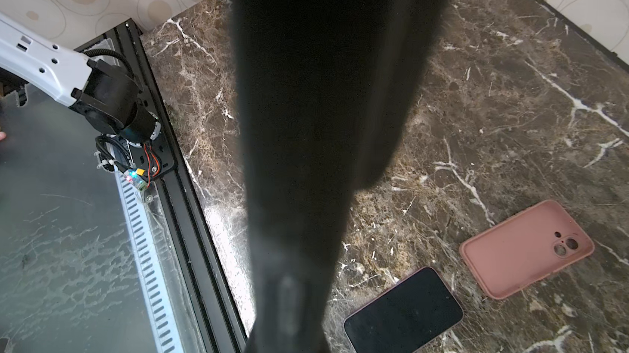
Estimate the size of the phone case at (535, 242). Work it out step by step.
Real size: about 15.6 cm
Opposite edges: (473, 274), (575, 222)
Apparent size = sqrt((575 - 473)^2 + (274 - 222)^2) = 114 px
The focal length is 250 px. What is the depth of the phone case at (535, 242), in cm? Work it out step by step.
Distance from the camera = focal length * real size / apparent size = 250 * 15.6 / 114 = 34.2 cm
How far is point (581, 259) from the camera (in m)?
0.330
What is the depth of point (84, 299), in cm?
41.1
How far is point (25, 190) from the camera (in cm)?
49.6
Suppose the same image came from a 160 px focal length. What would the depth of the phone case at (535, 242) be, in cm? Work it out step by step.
Distance from the camera = focal length * real size / apparent size = 160 * 15.6 / 114 = 21.9 cm
